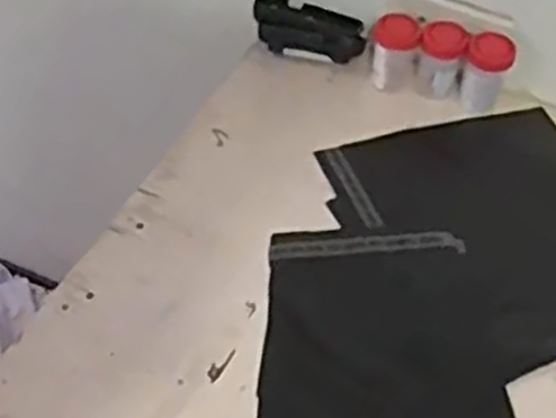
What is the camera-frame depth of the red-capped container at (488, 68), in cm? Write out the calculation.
Edge pixels: (496, 32), (478, 113)
True size across the view ≈ 8.0 cm
Size in pixels = √((496 − 478)² + (113 − 32)²) = 83 px
Focal length ≈ 830 px
Distance = focal length × true size / size in pixels = 830 × 8.0 / 83 = 80.0 cm
